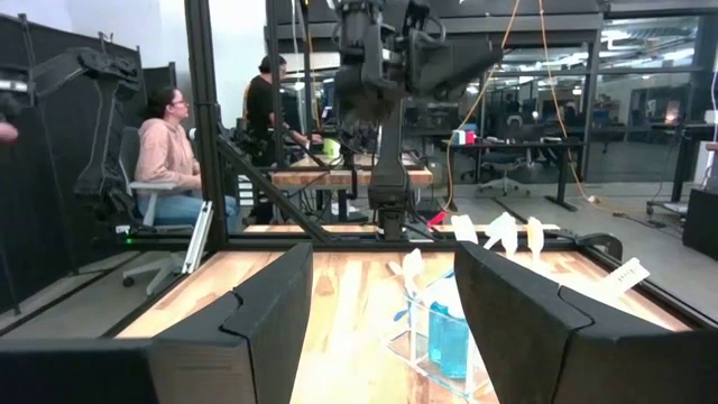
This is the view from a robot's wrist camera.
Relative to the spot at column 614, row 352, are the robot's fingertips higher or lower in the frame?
higher
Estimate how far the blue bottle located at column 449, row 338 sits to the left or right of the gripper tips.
right: 0.085 metres
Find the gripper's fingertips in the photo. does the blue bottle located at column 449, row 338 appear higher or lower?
lower
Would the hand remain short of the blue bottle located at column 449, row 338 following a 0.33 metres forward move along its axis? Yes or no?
no
